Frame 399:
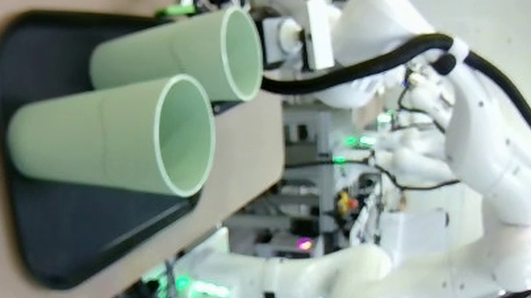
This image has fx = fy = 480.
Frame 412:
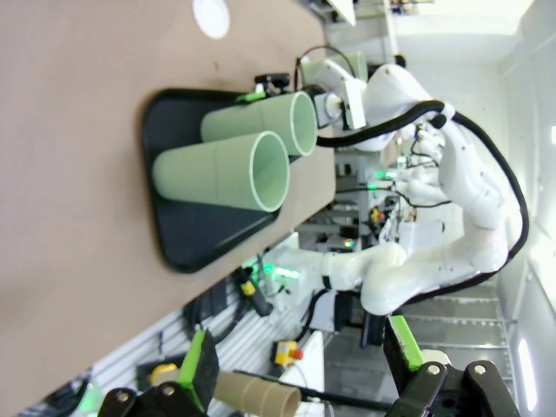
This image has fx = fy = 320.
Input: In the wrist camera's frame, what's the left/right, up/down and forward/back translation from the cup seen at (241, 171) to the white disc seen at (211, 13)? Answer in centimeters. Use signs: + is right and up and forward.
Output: -7.8, 29.8, 14.6
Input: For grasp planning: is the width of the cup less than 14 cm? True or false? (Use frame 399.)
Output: true
